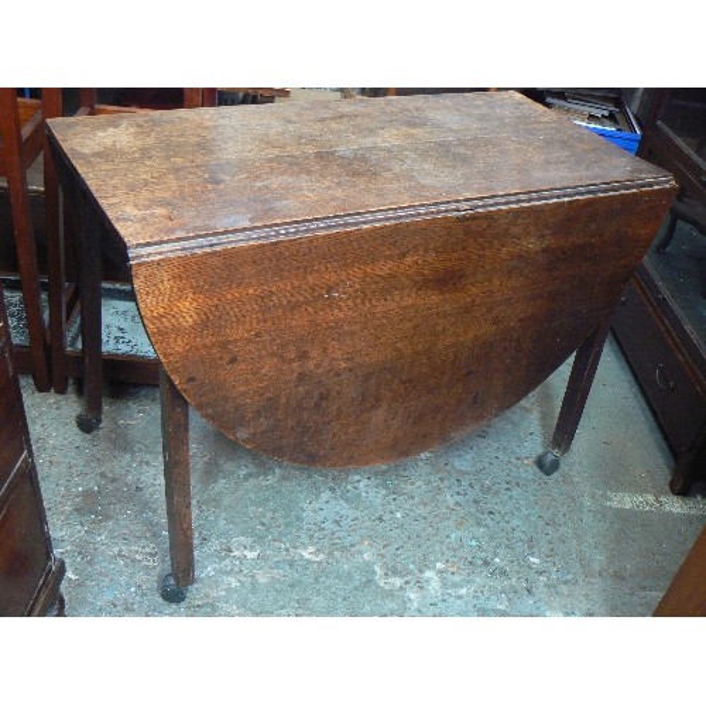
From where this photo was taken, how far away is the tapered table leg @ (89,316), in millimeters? Around 2810 mm
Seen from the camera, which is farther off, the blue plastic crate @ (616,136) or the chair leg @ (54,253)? The blue plastic crate
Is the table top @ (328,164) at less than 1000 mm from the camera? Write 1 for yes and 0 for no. 0
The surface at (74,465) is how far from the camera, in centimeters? Around 290.5 cm
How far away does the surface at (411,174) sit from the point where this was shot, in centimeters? Around 252.2 cm
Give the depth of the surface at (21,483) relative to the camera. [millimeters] Around 2268 mm
